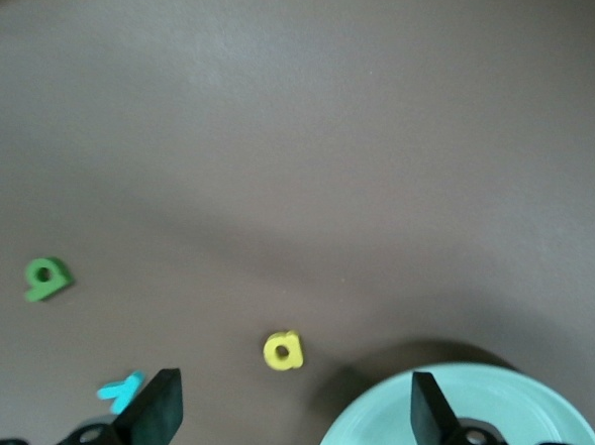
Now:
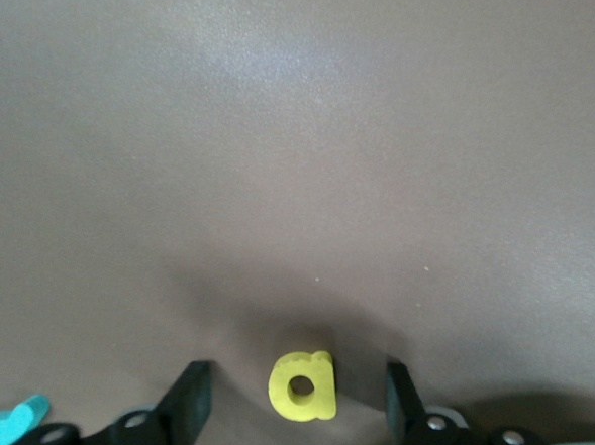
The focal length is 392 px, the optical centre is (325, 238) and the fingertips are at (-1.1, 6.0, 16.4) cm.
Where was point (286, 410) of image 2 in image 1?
[274, 364]
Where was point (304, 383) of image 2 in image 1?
[283, 349]
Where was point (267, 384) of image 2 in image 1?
[262, 351]
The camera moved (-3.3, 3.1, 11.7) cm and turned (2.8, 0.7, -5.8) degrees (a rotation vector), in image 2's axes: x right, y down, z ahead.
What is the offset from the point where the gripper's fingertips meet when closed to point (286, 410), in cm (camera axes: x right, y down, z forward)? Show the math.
Match in image 1: (274, 364)
Lens distortion: small
Corrected for the turn = (274, 364) rotated by (-2.8, -0.7, 5.8) degrees = (255, 380)
Parallax in x = 255 - 286 = -31 px
Pixels from centre = 255 - 325 = -70 px
Depth = (focal length · move right - pixels from centre · move ahead) / parallax = (392 · (-3.3) - (-70) · 11.7) / (-31) = (-1293.6 - (-819)) / (-31) = -474.6 / (-31) = 15.3 cm
Right of the camera = (x - centre x) · depth / focal length = (286 - 325) · 15.3 / 392 = -1.5 cm
Down from the camera = (y - centre y) · depth / focal length = (410 - 238) · 15.3 / 392 = 6.7 cm
From the fingertips = (right, down, depth) - fingertips = (-1.5, 6.7, 15.3) - (-1.1, 6.0, 16.4) = (-0.4, 0.7, -1.1) cm
Between the fingers? yes
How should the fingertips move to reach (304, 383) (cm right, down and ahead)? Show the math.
Match in image 1: (283, 349)
Lens distortion: small
Corrected for the turn = (283, 349) rotated by (-2.8, -0.7, 5.8) degrees = (265, 365)
Parallax in x = 265 - 304 = -39 px
Pixels from centre = 265 - 325 = -60 px
Depth = (focal length · move right - pixels from centre · move ahead) / parallax = (392 · (-3.3) - (-60) · 11.7) / (-39) = (-1293.6 - (-702)) / (-39) = -591.6 / (-39) = 15.2 cm
Right of the camera = (x - centre x) · depth / focal length = (304 - 325) · 15.2 / 392 = -0.8 cm
Down from the camera = (y - centre y) · depth / focal length = (383 - 238) · 15.2 / 392 = 5.6 cm
From the fingertips = (right, down, depth) - fingertips = (-0.8, 5.6, 15.2) - (-1.1, 6.0, 16.4) = (0.3, -0.4, -1.2) cm
Between the fingers? yes
